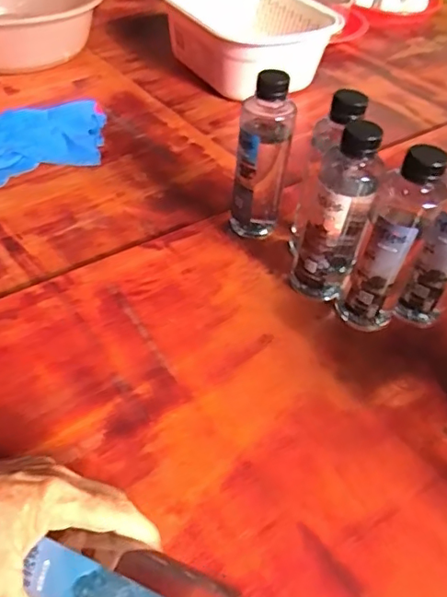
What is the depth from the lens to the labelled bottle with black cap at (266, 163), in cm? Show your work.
Edge pixels: (275, 69), (247, 237)
Actual size across the line of sight ≈ 17.8 cm
Size in the image = sqrt((275 - 247)^2 + (237 - 69)^2) = 170 px
Focal length ≈ 540 px
Distance from the camera = focal length * actual size / size in the image = 540 * 17.8 / 170 = 56.5 cm
